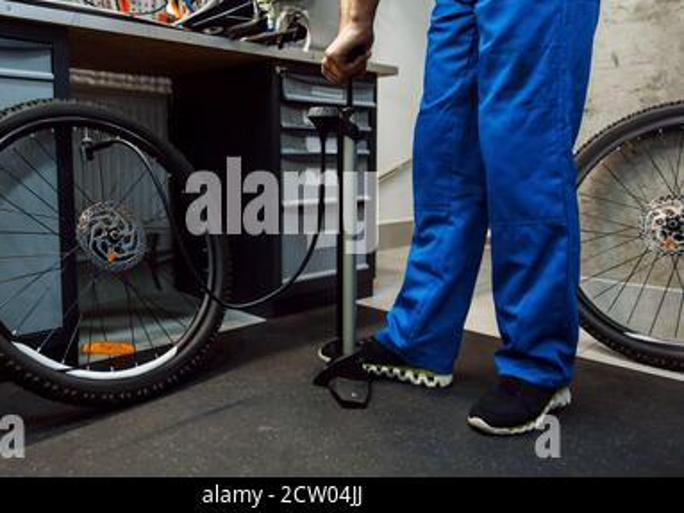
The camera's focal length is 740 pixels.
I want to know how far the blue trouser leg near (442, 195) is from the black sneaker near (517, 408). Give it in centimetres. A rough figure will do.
46
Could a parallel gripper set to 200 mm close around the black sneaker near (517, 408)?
yes
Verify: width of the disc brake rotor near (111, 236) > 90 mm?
yes
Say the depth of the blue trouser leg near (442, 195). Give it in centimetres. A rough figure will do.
158
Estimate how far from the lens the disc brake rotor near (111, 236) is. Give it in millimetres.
1724
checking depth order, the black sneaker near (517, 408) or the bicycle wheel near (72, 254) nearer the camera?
black sneaker
